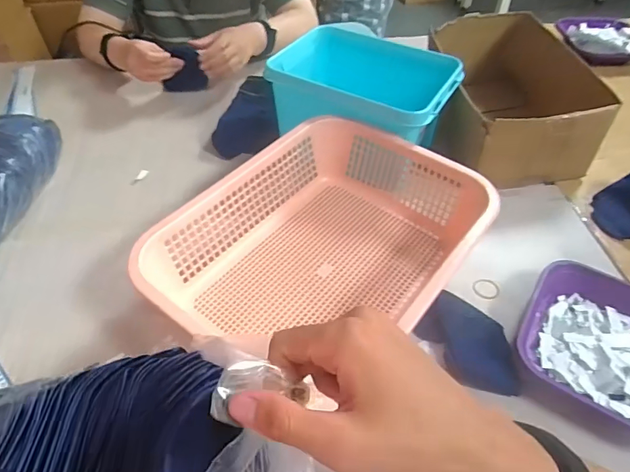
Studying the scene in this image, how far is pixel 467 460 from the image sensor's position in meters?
0.205

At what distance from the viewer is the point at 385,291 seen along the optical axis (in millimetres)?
575

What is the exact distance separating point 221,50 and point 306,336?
0.764 m

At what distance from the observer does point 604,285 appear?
1.833 feet

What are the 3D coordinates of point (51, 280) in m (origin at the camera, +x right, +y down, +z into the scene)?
(-0.346, 0.059, 0.587)

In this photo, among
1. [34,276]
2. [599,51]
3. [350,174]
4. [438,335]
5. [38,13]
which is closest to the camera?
[438,335]

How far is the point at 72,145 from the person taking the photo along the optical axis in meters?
0.823

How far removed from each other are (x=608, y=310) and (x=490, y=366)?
7.06 inches

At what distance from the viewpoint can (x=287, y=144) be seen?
2.094 ft

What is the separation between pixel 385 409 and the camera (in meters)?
0.204

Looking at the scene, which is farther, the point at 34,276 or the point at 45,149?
the point at 45,149

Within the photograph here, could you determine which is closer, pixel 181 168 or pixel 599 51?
pixel 181 168

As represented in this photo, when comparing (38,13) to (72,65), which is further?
(38,13)

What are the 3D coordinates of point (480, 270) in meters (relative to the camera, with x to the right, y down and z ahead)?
(0.225, 0.047, 0.601)

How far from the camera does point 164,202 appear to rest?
70.3cm

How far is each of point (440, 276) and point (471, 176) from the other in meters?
0.175

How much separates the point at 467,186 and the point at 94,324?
505mm

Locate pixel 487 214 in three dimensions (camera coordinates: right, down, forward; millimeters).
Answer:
(211, -26, 540)

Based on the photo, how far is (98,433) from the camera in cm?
35.3

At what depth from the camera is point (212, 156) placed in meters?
0.802

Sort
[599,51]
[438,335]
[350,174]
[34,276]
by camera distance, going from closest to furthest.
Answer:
[438,335] < [34,276] < [350,174] < [599,51]

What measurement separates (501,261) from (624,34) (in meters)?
0.875

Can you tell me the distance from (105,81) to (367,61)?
1.987ft
